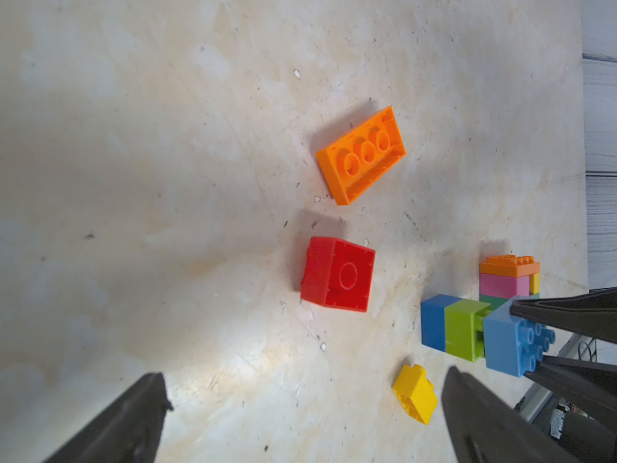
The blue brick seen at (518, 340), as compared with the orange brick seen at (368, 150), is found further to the right in the image.
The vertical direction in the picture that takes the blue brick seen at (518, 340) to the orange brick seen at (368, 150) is up.
